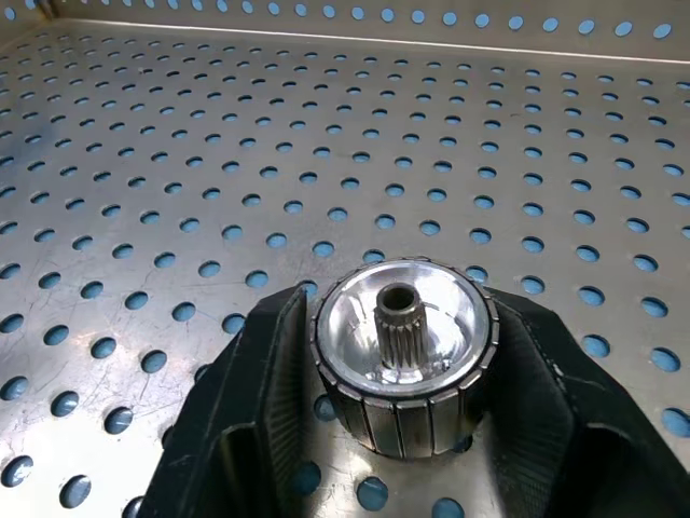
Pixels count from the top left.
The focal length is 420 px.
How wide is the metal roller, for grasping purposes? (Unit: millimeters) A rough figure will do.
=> Probably around 34 millimeters.
